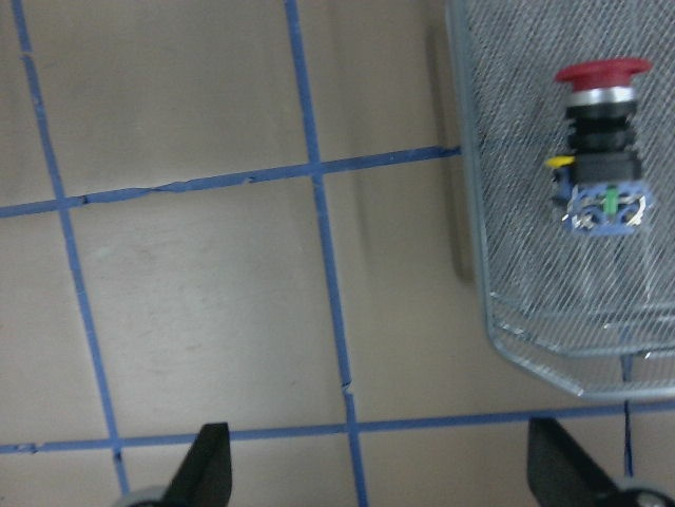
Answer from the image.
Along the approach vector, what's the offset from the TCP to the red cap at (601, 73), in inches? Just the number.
4.6

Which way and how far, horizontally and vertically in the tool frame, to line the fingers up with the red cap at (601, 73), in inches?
right: 5.0, up: 5.6

